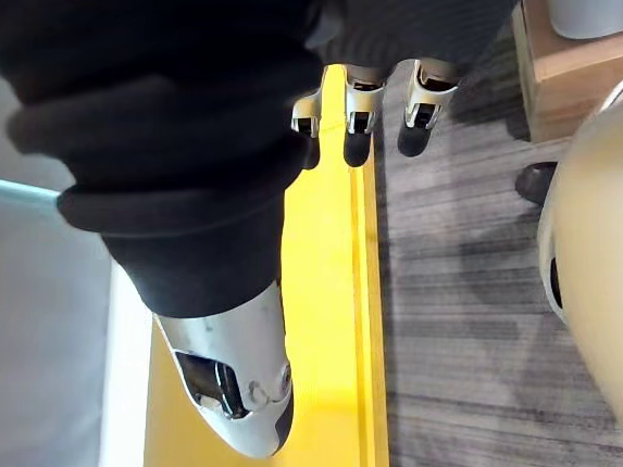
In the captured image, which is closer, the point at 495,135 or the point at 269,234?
the point at 269,234

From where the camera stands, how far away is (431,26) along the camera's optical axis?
0.070 meters

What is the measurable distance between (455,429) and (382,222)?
0.392 metres

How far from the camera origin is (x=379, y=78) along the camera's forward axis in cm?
14.1

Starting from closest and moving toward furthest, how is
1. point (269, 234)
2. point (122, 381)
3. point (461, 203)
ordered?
1. point (269, 234)
2. point (461, 203)
3. point (122, 381)

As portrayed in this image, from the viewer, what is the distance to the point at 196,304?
2.58 inches

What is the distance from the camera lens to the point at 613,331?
0.460 feet

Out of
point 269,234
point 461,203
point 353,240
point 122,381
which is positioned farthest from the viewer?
point 122,381

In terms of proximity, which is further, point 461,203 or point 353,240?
point 461,203

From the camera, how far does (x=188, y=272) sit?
0.200 ft

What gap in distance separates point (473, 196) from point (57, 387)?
0.962 m

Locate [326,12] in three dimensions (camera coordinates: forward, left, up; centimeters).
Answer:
(5.5, -0.3, 3.7)

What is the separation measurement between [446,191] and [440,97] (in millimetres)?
528

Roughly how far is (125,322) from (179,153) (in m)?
0.919

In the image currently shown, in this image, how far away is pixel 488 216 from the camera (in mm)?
582

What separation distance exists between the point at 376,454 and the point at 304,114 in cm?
50.9

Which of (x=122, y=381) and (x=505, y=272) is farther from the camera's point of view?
(x=122, y=381)

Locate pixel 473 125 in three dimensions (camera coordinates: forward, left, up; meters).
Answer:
(0.623, -0.306, 0.205)

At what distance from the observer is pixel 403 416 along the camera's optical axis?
0.592 metres

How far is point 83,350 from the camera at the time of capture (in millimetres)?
773

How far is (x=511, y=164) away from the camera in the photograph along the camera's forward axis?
0.577 metres

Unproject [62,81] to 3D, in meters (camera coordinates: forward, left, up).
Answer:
(0.042, 0.032, 0.019)

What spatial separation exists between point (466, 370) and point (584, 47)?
480 millimetres
